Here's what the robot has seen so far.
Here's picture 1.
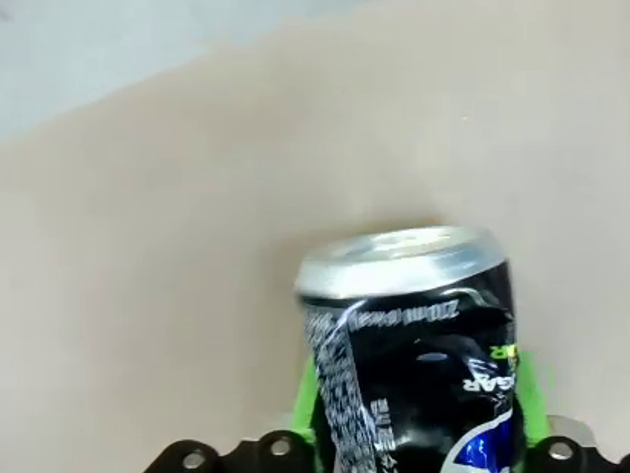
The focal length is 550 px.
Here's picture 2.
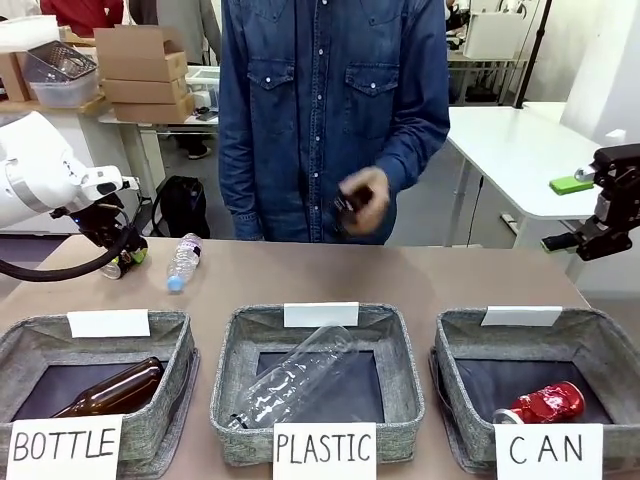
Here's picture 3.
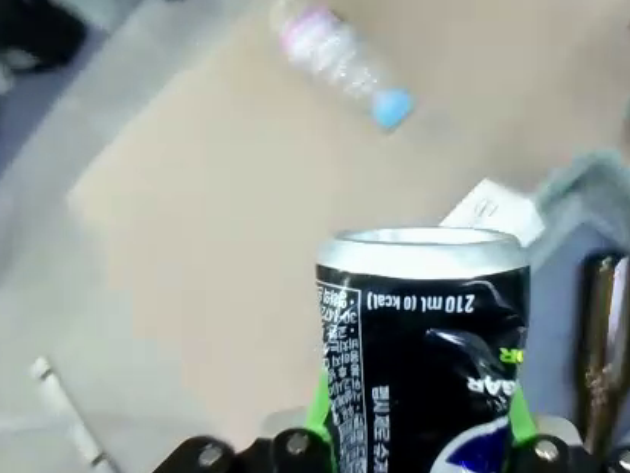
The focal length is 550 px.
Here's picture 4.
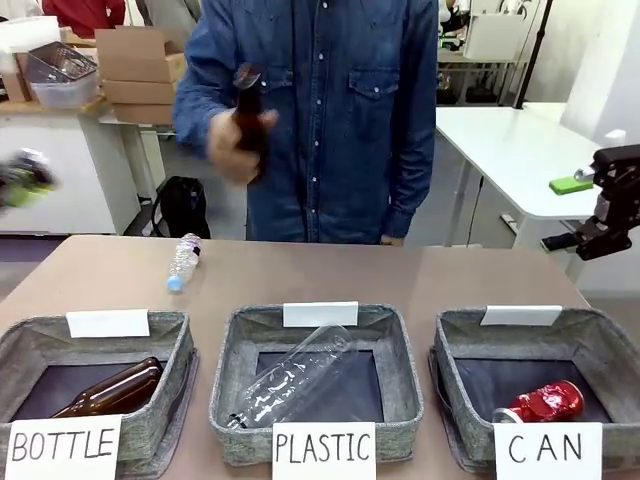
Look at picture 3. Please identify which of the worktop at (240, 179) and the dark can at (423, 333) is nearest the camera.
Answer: Between the dark can at (423, 333) and the worktop at (240, 179), the nearer to the camera turns out to be the dark can.
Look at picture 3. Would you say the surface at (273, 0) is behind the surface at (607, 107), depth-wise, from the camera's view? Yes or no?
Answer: Yes
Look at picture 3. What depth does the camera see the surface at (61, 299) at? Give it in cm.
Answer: Judging by eye, the surface at (61, 299) is 168.3 cm from the camera.
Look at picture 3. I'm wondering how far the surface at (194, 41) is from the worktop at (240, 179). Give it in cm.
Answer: The straight-line distance between the worktop at (240, 179) and the surface at (194, 41) is 127.0 cm.
